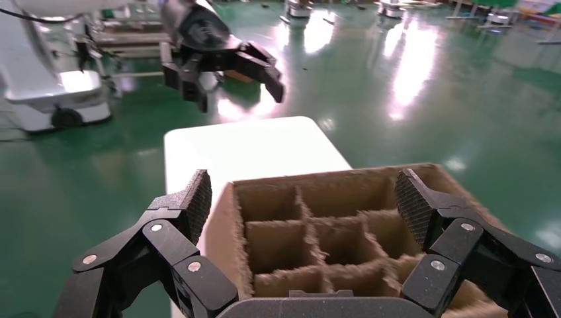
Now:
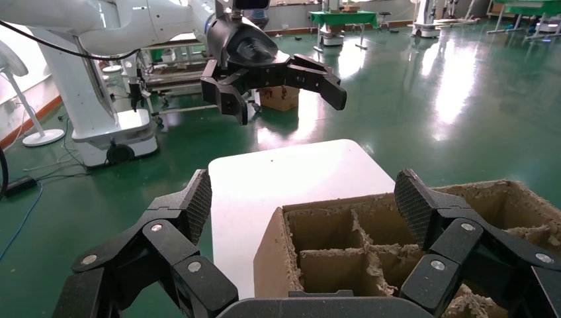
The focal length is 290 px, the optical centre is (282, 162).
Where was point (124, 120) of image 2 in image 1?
[69, 81]
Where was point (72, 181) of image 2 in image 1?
[9, 146]
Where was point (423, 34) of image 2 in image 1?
[389, 14]
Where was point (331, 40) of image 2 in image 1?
[298, 10]
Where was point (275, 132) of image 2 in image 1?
[237, 103]
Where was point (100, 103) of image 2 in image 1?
[39, 60]
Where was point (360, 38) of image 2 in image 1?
[328, 12]
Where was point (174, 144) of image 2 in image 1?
[129, 111]
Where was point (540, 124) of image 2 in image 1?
[481, 110]
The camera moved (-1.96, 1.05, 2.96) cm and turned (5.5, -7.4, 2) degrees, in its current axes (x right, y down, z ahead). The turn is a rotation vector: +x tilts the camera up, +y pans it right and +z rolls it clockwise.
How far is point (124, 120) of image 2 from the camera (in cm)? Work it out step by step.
In image 1: (69, 81)
Lens distortion: small
With the camera's turn undone = (69, 81) rotated by (-5.5, 7.4, -2) degrees = (123, 122)
Shift in y = 122 - 120 = 2 px, too small to triangulate
Estimated depth ≈ 245.3 cm
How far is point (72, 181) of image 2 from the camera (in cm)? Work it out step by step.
In image 1: (9, 146)
Lens distortion: small
With the camera's turn undone = (9, 146) rotated by (-5.5, 7.4, -2) degrees = (72, 182)
Shift in y = 182 - 181 = 1 px, too small to triangulate
Estimated depth ≈ 233.0 cm
